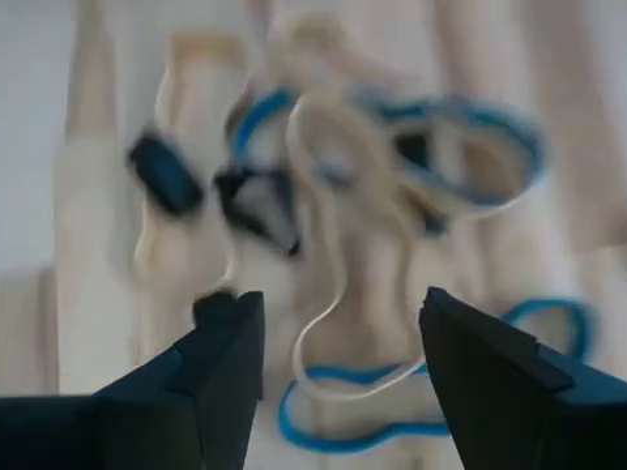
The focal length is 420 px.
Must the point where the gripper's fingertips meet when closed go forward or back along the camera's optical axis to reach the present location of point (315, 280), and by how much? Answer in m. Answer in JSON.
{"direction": "forward", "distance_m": 0.106}

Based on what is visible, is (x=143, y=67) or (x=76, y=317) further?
(x=143, y=67)

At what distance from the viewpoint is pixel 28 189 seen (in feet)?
0.750

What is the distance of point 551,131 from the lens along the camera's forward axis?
0.225m

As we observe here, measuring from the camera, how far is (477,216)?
202 mm

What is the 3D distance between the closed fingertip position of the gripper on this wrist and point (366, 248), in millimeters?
110

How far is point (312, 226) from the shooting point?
0.720ft

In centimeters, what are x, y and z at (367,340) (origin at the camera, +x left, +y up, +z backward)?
(-2.7, -5.2, -21.0)

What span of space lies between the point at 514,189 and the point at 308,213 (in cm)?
10.6

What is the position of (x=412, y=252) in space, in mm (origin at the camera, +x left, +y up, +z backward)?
(-50, -9, -217)

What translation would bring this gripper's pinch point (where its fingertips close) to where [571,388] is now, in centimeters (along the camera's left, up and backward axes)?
(-2.7, -0.3, 4.9)

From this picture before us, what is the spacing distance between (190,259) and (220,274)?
0.023 m

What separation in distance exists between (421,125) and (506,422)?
181mm

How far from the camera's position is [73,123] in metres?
0.234

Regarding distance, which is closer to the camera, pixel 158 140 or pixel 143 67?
pixel 158 140

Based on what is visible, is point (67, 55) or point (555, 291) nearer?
point (555, 291)

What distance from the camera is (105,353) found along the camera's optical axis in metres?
0.213

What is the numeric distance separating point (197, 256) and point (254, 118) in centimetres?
7.7

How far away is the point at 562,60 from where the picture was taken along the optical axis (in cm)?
23.1

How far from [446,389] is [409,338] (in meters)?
0.124

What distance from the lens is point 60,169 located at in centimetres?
23.0

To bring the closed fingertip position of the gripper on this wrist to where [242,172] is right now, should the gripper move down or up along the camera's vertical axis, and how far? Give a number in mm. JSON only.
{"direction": "up", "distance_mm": 48}

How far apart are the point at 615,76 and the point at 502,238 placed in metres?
0.111

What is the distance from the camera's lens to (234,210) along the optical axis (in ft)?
0.666

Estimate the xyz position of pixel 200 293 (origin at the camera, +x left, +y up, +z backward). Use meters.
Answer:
(0.055, -0.028, -0.204)
